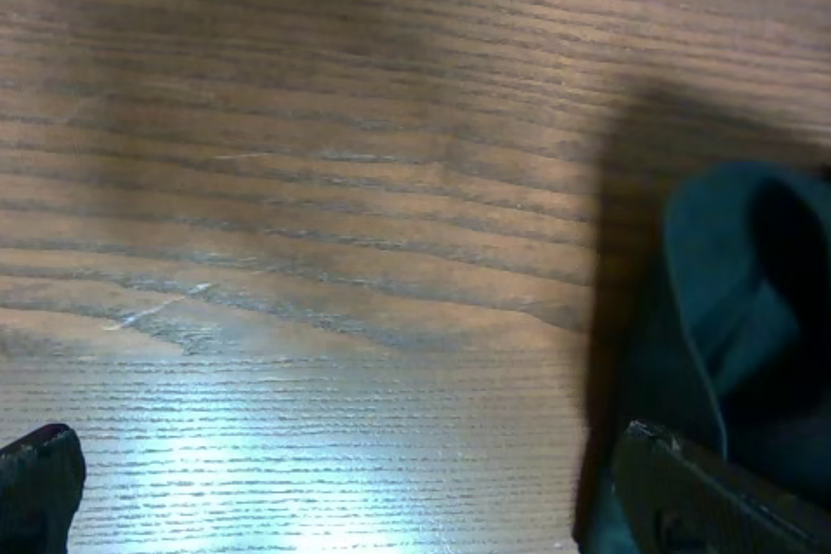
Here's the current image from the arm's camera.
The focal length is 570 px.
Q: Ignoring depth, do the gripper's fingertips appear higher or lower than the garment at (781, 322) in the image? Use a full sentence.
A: In the image, the gripper's fingertips appear lower than the garment at (781, 322).
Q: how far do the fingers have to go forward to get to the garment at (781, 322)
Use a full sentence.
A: The approach depth from the fingertips to the garment at (781, 322) is about 4.7 in.
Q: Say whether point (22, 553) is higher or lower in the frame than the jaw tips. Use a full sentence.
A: Point (22, 553) is lower in the frame.
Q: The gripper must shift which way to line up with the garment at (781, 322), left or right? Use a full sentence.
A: The garment at (781, 322) is positioned to the gripper's right.
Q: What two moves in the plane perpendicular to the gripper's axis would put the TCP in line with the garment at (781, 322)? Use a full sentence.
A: The in-plane displacement from the gripper axis to the garment at (781, 322) amounts to 6.9 in right and 2.1 in down.
